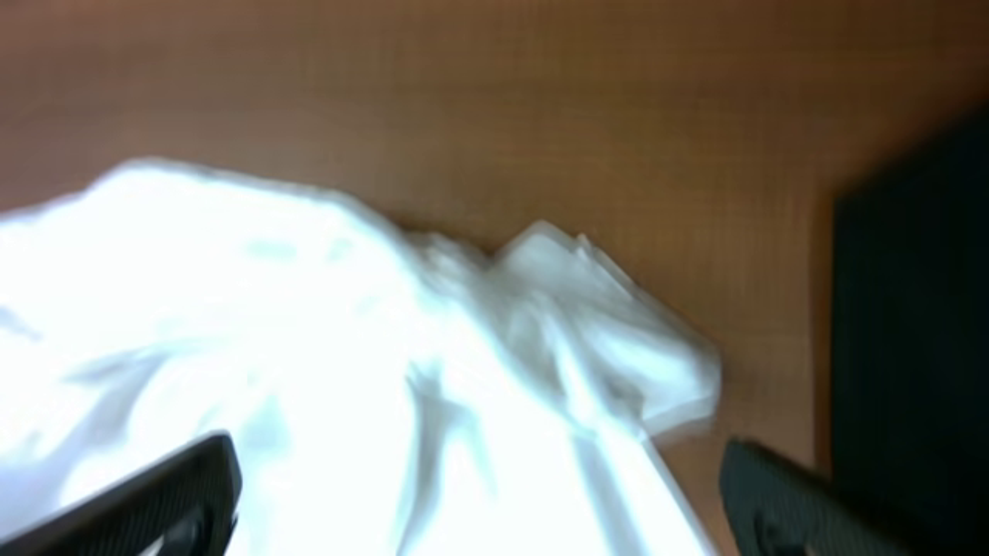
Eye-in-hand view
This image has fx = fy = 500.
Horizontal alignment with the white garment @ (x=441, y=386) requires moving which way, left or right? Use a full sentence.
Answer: The lateral correction needed for the white garment @ (x=441, y=386) is to the left.
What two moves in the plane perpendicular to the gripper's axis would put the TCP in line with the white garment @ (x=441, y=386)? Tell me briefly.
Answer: It's 0.023 m left and 0.069 m down.
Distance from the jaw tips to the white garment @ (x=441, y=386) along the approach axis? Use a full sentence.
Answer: Ignoring sideways offset, the white garment @ (x=441, y=386) is ahead of the fingertips along the tool axis by 0.114 m.
